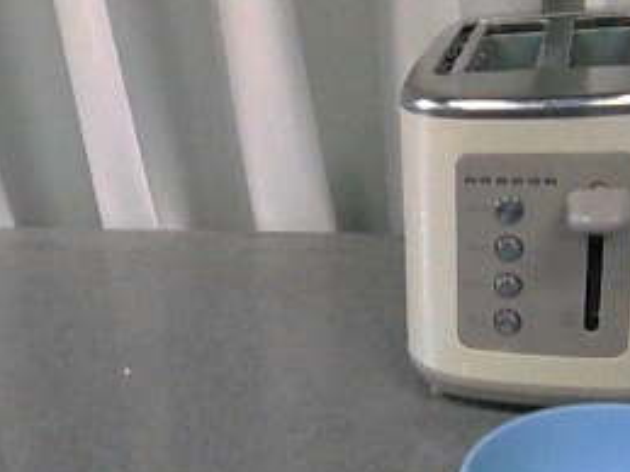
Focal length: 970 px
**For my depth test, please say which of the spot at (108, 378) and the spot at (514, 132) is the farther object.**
the spot at (108, 378)

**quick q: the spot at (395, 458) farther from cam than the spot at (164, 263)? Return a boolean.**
false

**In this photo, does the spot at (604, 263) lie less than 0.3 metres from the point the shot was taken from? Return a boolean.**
false

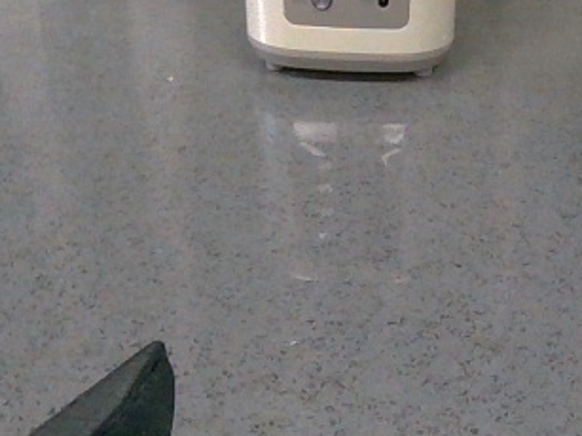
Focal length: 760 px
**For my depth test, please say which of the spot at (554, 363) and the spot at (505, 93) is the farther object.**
the spot at (505, 93)

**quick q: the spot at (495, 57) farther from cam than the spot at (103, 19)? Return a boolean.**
false

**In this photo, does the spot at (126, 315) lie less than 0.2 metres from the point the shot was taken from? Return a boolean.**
false

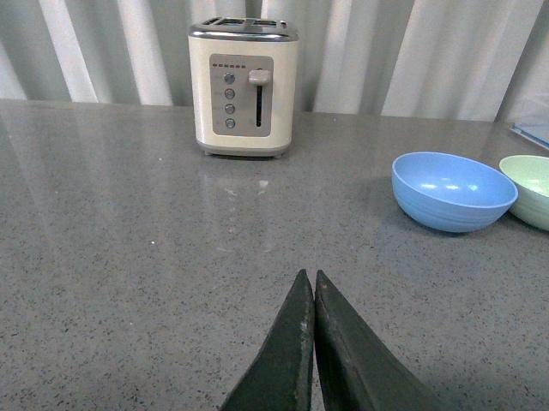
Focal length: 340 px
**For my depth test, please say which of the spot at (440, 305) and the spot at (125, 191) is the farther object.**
the spot at (125, 191)

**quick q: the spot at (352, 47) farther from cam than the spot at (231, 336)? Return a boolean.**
true

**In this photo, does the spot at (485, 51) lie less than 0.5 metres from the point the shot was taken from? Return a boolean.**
false

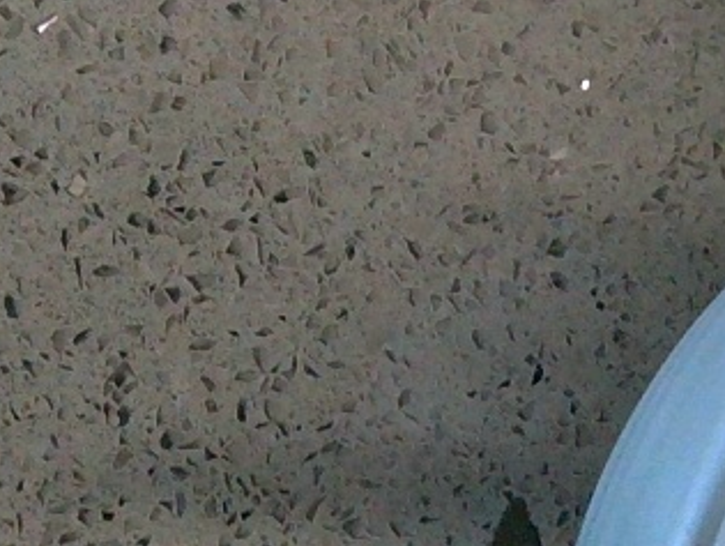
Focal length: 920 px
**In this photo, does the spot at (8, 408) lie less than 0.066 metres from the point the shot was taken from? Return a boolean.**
false

